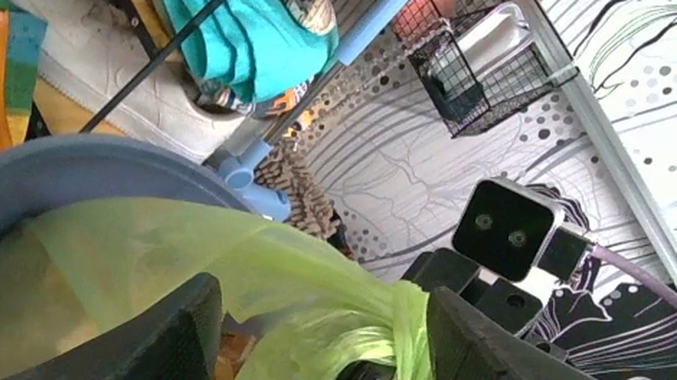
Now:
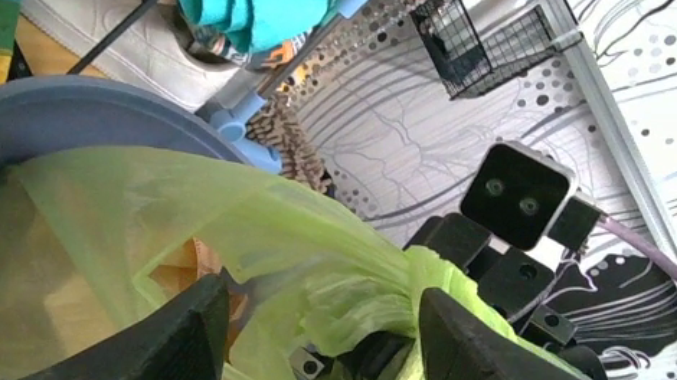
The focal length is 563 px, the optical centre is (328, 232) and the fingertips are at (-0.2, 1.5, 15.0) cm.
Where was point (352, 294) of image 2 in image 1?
[335, 327]
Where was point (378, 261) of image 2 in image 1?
[363, 296]
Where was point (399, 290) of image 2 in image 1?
[382, 321]
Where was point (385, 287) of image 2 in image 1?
[368, 319]
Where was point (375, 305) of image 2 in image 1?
[356, 337]
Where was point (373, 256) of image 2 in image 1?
[359, 292]
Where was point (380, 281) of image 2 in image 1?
[364, 314]
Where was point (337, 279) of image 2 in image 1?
[322, 314]
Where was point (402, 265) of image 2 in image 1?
[386, 299]
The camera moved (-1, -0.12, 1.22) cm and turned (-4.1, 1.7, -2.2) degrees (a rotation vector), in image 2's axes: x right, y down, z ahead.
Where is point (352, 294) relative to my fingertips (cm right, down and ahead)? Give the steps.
Same point in image 1: (335, 327)
Lens distortion: small
Corrected for the turn = (335, 327) rotated by (4.1, -1.7, 2.2) degrees = (315, 286)
Parallax in x = 315 − 352 = -37 px
Pixels from centre = 315 − 328 = -13 px
Depth = (focal length × move right − pixels from centre × move ahead) ÷ parallax = (563 × (-1) − (-13) × 1.22) ÷ (-37) = (-563 − (-15.86)) ÷ (-37) = -547.14 ÷ (-37) = 14.8 cm
Right of the camera = (x − centre x) × depth ÷ focal length = (352 − 328) × 14.8 ÷ 563 = 0.6 cm
Down from the camera = (y − centre y) × depth ÷ focal length = (294 − 232) × 14.8 ÷ 563 = 1.6 cm
Offset = (right, down, depth) − fingertips = (0.6, 1.6, 14.8) − (-0.2, 1.5, 15.0) = (0.8, 0.1, -0.2) cm
Between the fingers? yes
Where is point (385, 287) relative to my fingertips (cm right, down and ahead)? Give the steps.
Same point in image 1: (368, 319)
Lens distortion: small
Corrected for the turn = (368, 319) rotated by (4.1, -1.7, 2.2) degrees = (348, 279)
Parallax in x = 348 − 385 = -37 px
Pixels from centre = 348 − 328 = 20 px
Depth = (focal length × move right − pixels from centre × move ahead) ÷ parallax = (563 × (-1) − 20 × 1.22) ÷ (-37) = (-563 − 24.4) ÷ (-37) = -587.4 ÷ (-37) = 15.9 cm
Right of the camera = (x − centre x) × depth ÷ focal length = (385 − 328) × 15.9 ÷ 563 = 1.6 cm
Down from the camera = (y − centre y) × depth ÷ focal length = (287 − 232) × 15.9 ÷ 563 = 1.6 cm
Offset = (right, down, depth) − fingertips = (1.6, 1.6, 15.9) − (-0.2, 1.5, 15.0) = (1.8, 0.1, 0.9) cm
Between the fingers? maybe
